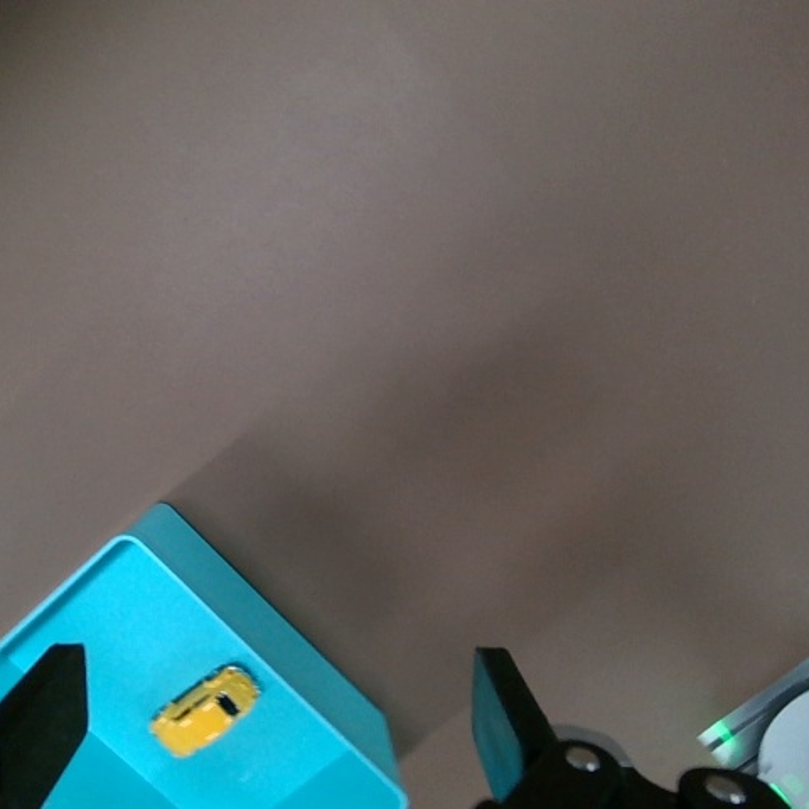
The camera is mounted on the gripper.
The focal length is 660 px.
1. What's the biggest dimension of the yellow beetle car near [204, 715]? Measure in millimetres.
I'd guess 99 mm.
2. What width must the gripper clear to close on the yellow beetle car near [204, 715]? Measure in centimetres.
Maybe 4.7 cm.
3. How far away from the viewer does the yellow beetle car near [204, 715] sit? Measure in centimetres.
Around 57.1 cm.
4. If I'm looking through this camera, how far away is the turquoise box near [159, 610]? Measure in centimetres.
Maybe 59.1 cm.
